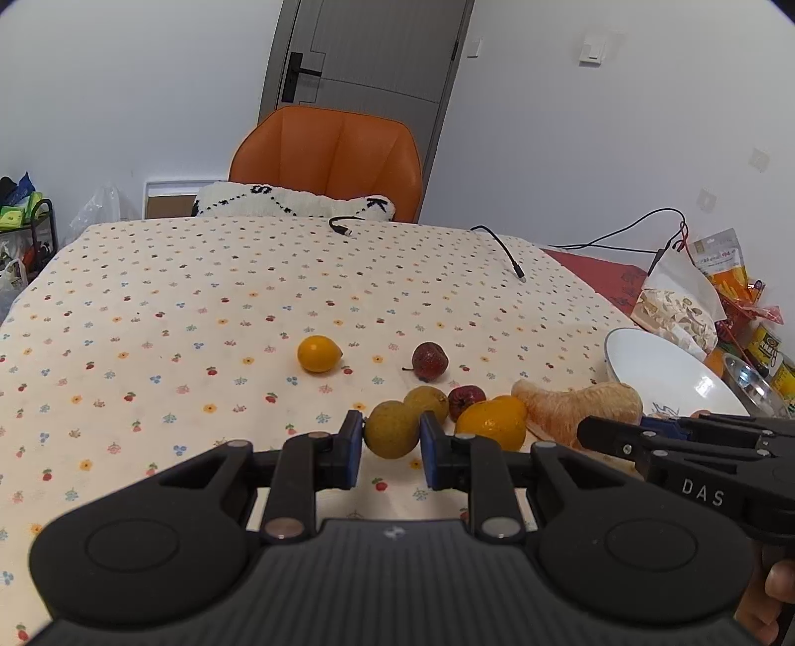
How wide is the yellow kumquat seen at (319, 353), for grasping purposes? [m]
I'd estimate 0.026 m.
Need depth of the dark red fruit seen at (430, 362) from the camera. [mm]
Estimated at 241 mm.
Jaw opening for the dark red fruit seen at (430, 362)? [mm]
It measures about 25 mm.
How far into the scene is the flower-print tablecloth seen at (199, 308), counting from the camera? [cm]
About 25.9 cm.
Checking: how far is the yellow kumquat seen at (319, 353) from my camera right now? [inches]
8.8 in from the camera.
